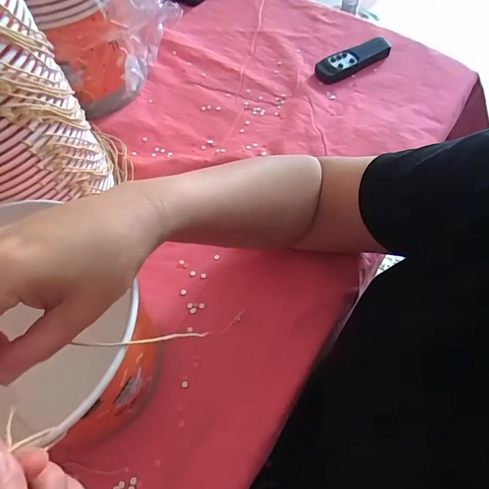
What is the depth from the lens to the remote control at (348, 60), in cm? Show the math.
Opposite edges: (315, 76), (390, 44)
Physical span across the view ≈ 11.3 cm
Span in pixels = √((390 - 315)² + (76 - 44)²) = 82 px
Focal length ≈ 380 px
Depth = focal length × physical span / span in pixels = 380 × 11.3 / 82 = 52.4 cm
